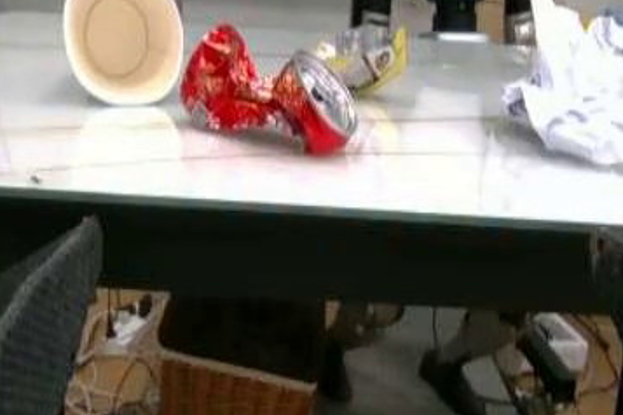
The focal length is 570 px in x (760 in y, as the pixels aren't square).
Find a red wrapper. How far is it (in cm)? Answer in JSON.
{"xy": [302, 103], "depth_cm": 34.8}
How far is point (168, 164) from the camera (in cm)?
33.4
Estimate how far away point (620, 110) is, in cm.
39.5
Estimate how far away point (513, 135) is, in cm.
44.3
